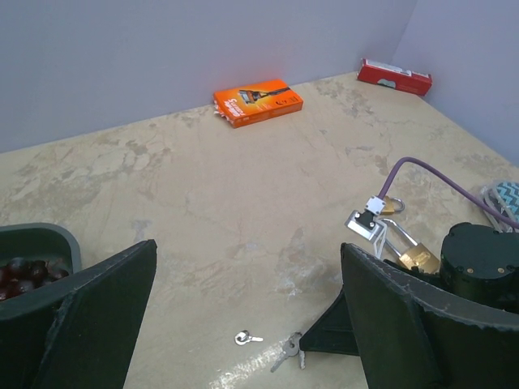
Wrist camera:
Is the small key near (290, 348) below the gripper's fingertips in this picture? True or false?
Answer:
True.
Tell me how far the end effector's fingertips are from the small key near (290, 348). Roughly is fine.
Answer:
The gap from the gripper tips to the small key near (290, 348) is around 0.30 m.
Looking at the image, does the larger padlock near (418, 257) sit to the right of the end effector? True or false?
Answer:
True
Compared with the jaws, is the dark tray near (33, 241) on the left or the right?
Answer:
Relative to the end effector, the dark tray near (33, 241) falls on the left.
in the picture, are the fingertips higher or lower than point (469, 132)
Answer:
The fingertips are lower in the picture.
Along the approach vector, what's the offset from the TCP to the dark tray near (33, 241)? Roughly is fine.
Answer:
The gripper's remaining advance to be level with the dark tray near (33, 241) is 0.14 m.
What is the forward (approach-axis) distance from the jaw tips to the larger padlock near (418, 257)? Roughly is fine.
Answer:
Depth-wise, along the approach, the larger padlock near (418, 257) lies in front of the fingers by 0.17 m.
